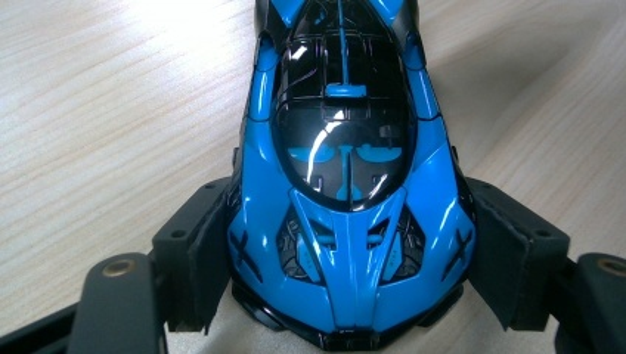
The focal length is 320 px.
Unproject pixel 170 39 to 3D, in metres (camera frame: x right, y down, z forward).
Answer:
(-0.071, -0.069, 0.159)

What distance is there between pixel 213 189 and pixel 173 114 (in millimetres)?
66

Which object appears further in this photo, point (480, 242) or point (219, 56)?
point (219, 56)

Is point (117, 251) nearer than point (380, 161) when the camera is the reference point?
No

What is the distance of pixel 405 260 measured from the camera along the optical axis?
7.4 centimetres

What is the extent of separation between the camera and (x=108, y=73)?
14.6cm

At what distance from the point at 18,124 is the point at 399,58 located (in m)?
0.151

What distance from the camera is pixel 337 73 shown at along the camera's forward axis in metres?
0.087

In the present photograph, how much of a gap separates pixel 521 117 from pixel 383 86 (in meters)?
0.083

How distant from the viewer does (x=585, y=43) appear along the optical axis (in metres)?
0.158

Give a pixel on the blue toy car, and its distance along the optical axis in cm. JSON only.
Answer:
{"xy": [347, 183], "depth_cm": 7.9}

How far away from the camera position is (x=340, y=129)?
0.083 metres

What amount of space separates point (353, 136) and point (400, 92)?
2.0 centimetres

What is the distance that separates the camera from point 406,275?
7.3 cm

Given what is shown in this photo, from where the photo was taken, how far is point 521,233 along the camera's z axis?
0.211ft

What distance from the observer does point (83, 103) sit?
13.7 centimetres

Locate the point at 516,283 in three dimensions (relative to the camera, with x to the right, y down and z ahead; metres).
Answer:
(0.042, 0.022, 0.065)
